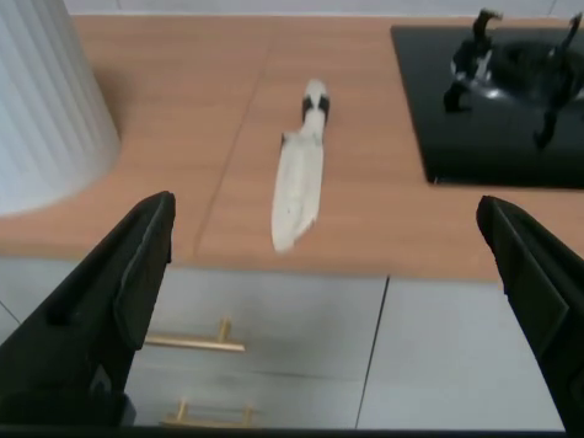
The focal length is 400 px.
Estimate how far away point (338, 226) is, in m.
0.339
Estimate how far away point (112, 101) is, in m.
0.502
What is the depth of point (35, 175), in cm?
33.7
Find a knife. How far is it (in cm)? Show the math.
Location: (301, 161)
Endpoints: (280, 164), (322, 168)
Span in pixels = √((322 − 280)² + (168 − 164)²) = 42 px
Actual span ≈ 4.1 cm
Distance = focal length × actual span ÷ span in pixels = 400 × 4.1 ÷ 42 = 39.0 cm
